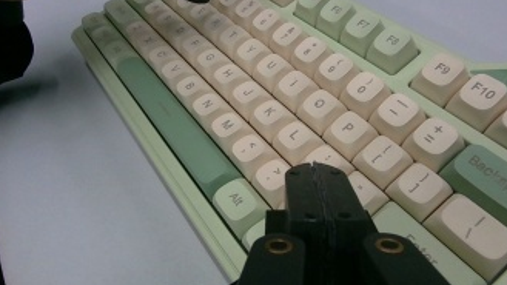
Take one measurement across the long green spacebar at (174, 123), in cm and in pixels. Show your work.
True span ≈ 1.7 cm
Edges: (160, 134), (187, 114)
Apparent span = sqrt((187 - 160)^2 + (134 - 114)^2) = 34 px
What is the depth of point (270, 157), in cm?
14.8
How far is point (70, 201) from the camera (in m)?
0.190
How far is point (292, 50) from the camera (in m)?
0.176
